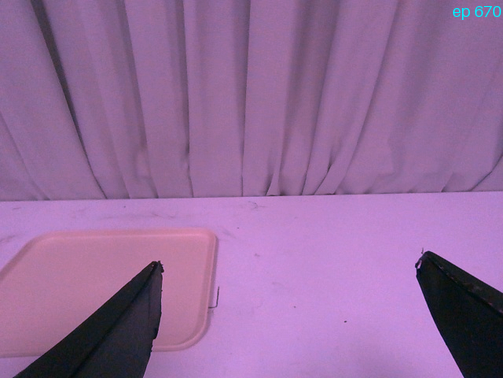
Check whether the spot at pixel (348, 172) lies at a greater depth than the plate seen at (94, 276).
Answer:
yes
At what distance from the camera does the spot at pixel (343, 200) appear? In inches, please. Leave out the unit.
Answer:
25.6
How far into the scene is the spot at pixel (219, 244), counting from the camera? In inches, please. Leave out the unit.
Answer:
20.9
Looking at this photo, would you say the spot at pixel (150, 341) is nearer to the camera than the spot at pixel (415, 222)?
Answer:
yes
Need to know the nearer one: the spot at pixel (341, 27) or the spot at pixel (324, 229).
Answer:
spot at pixel (341, 27)
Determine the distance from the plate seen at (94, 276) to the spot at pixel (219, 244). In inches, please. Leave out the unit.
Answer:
7.7
